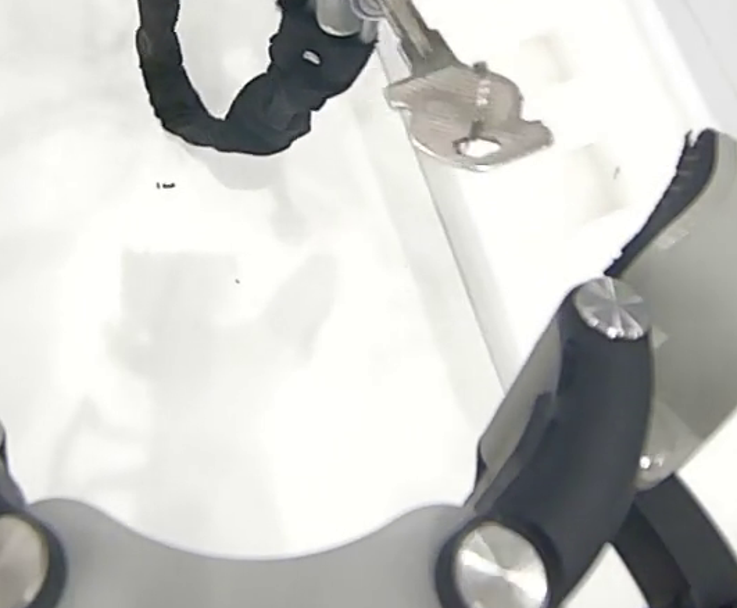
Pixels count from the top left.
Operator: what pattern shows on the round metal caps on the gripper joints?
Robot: shiny radial streaks
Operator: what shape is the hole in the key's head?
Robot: The hole is roughly oval.
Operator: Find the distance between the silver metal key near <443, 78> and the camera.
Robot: 147 millimeters
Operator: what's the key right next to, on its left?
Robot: The key is next to a black, bunched-up looped band.
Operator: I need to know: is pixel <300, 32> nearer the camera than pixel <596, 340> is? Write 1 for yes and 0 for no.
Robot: 0
